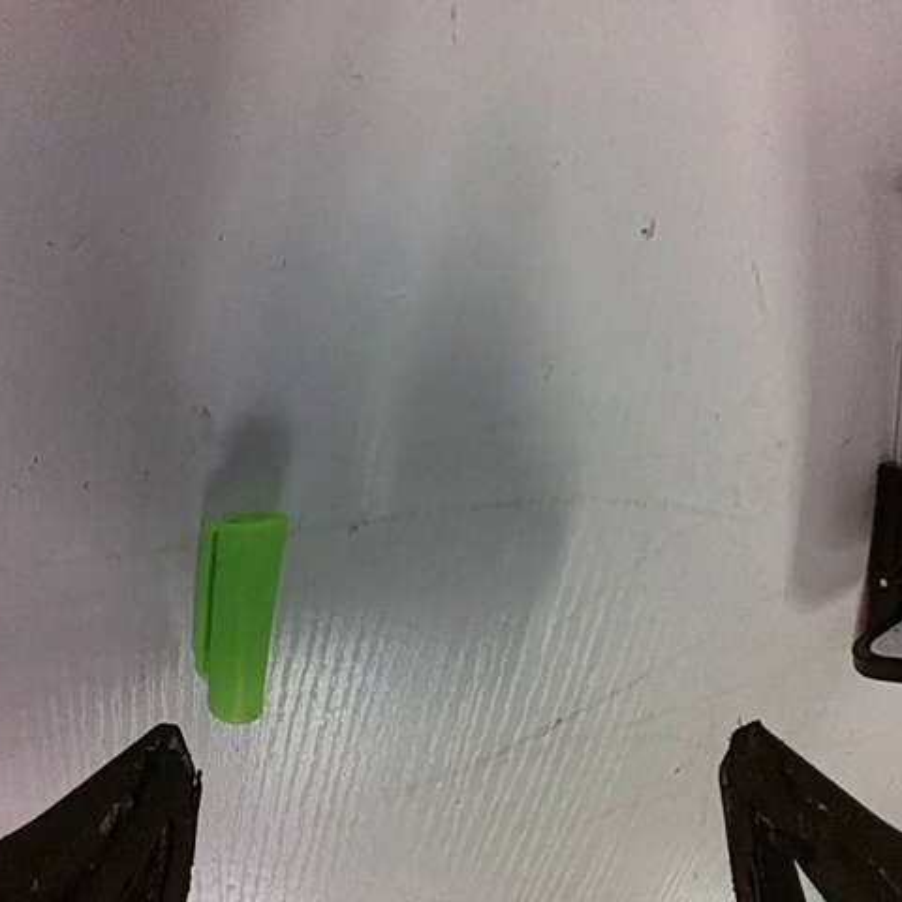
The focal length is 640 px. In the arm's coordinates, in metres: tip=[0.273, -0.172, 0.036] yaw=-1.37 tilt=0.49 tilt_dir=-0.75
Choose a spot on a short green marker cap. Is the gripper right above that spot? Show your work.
Short green marker cap: at (245, 545)
Where the gripper would land: (393, 657)
Offset right in the image ≈ -0.029 m
Offset up in the image ≈ 0.030 m
Image right, in the arm's axes = (cos(yaw), sin(yaw)) = (cos(-1.37), sin(-1.37)) = (0.199, -0.980)
Image up, in the arm's axes = (-sin(yaw), cos(yaw)) = (0.980, 0.199)
Move = offset right × image right + offset up × image up = -0.029 × (0.199, -0.980) + 0.030 × (0.980, 0.199) = (0.024, 0.034) m
Goal = tip + move = (0.273, -0.172) + (0.024, 0.034) = (0.297, -0.138) m
Length of the move = √(0.024² + 0.034²) = 0.042 m
Lined up (within 0.02 m)? 0.042 ≥ 0.02, so no
